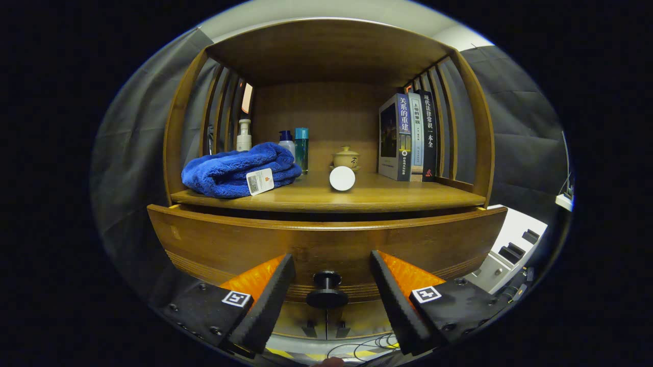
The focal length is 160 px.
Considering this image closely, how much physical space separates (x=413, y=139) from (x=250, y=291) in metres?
0.419

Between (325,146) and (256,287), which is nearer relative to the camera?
(256,287)

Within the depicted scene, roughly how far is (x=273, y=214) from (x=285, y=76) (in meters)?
0.517

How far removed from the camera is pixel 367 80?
1.457 feet

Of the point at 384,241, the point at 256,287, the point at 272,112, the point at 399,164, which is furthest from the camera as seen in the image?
the point at 272,112

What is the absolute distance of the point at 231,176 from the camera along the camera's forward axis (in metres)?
0.191

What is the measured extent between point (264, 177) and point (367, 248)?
0.182 m

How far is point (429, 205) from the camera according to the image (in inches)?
7.34

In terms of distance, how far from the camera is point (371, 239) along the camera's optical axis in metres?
0.145

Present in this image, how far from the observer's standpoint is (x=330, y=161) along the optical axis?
0.543 meters

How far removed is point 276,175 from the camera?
26.3 centimetres

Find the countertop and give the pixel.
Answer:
(387, 196)

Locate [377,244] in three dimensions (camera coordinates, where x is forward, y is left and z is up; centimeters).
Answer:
(14.7, -4.5, -6.7)

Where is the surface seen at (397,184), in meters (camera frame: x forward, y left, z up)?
(0.317, -0.134, 0.002)

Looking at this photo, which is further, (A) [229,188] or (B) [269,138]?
(B) [269,138]

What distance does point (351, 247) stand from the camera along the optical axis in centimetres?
14.7

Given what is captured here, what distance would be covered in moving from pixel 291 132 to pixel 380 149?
0.979 ft

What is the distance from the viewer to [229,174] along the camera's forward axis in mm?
187
